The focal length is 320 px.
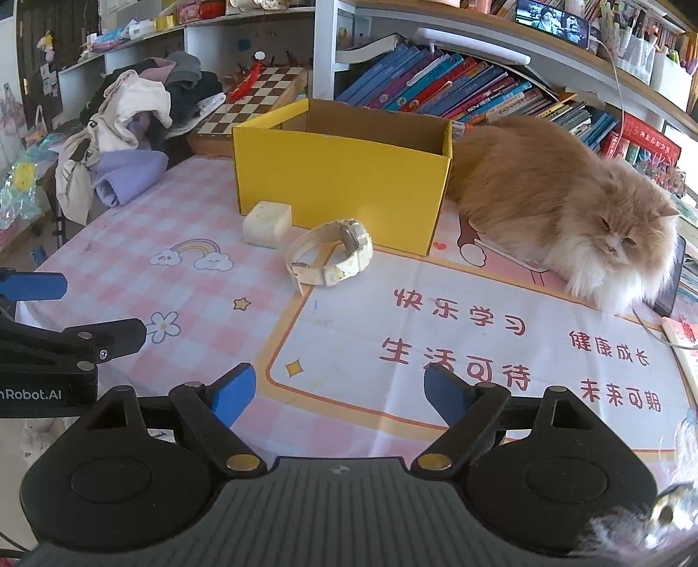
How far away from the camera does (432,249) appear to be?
0.37 meters

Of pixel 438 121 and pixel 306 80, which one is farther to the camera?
pixel 306 80

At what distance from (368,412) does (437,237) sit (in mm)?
251

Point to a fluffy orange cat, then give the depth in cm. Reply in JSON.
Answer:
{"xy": [566, 206], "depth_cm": 32.6}

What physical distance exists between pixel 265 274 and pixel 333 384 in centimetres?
13.8

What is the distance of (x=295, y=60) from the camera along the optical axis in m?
0.74

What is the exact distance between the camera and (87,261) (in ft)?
1.05

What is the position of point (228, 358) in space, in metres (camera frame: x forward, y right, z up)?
(0.245, -0.087, -0.054)

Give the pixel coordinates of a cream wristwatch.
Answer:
(332, 257)

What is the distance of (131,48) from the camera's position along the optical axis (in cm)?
71.7

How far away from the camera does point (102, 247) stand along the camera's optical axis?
0.34 m

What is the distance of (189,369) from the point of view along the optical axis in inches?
9.19

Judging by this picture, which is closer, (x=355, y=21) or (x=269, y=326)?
(x=269, y=326)

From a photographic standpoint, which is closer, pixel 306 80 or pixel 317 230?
pixel 317 230

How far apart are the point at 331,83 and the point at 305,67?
4.07 inches

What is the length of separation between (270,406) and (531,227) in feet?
1.20

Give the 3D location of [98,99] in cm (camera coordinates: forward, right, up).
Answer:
(50.9, -56.5, 45.1)

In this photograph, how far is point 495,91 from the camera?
52.7 centimetres

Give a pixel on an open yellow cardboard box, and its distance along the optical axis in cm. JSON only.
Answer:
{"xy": [340, 182], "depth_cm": 32.8}

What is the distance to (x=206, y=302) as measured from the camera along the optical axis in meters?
0.29

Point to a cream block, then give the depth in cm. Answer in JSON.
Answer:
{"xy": [268, 224], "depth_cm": 33.8}
